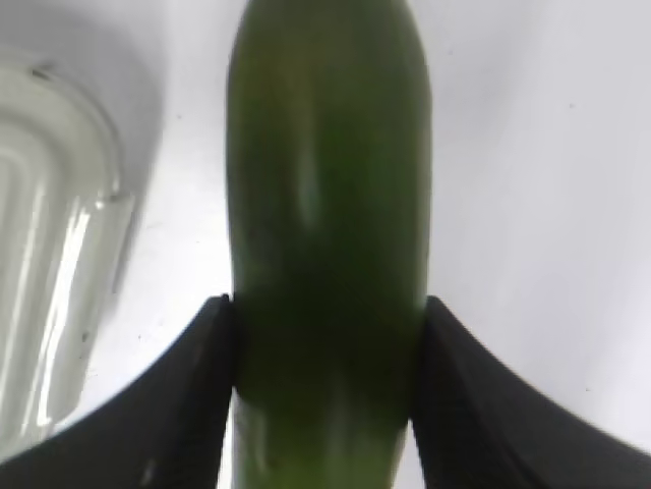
(1) Who is nearer to the camera, point (403, 413) or point (138, 356)?
Solution: point (403, 413)
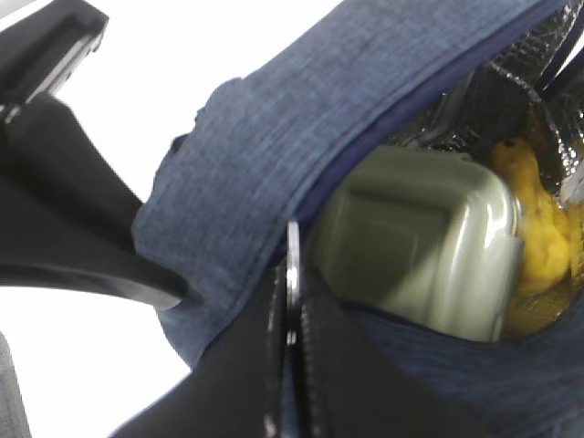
(2) Who is nearer to the camera, point (88, 370) or point (151, 128)?
Solution: point (88, 370)
